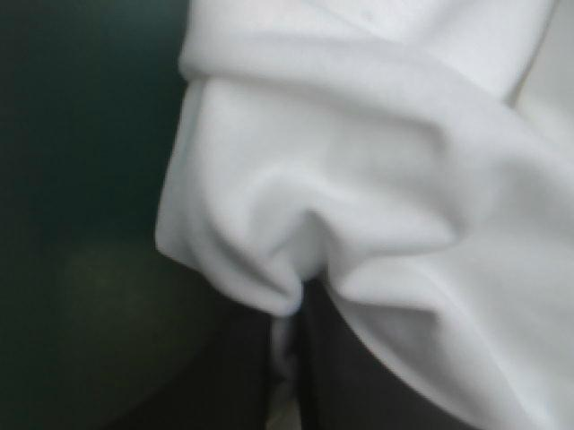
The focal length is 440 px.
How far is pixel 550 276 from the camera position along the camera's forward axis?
0.383 ft

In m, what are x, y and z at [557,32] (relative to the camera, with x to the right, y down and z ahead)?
(0.063, -0.037, 0.103)

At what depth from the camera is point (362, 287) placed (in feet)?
0.357

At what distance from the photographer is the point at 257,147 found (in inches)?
4.01

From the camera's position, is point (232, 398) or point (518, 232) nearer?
point (232, 398)

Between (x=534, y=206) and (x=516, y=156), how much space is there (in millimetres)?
15

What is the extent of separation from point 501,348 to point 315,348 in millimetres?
69

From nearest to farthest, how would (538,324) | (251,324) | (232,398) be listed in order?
(232,398) < (251,324) < (538,324)

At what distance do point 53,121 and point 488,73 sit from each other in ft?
0.329

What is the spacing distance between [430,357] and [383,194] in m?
0.046

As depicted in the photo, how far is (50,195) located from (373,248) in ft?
0.254

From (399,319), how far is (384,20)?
72 millimetres

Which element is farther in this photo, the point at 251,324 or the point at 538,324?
the point at 538,324

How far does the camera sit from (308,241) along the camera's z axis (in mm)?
107

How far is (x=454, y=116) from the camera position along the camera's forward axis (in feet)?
0.324

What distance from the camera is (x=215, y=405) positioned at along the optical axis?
64 mm

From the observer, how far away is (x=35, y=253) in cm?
10.9

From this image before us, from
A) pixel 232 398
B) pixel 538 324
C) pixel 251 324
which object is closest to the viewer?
pixel 232 398

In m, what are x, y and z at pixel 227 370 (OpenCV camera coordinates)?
(-0.009, 0.030, 0.074)

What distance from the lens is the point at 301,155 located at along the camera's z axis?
10.4cm

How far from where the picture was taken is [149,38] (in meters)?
0.098

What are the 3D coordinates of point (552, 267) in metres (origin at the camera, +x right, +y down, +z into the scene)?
(0.070, 0.019, 0.116)

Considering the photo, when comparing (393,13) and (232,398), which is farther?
(393,13)
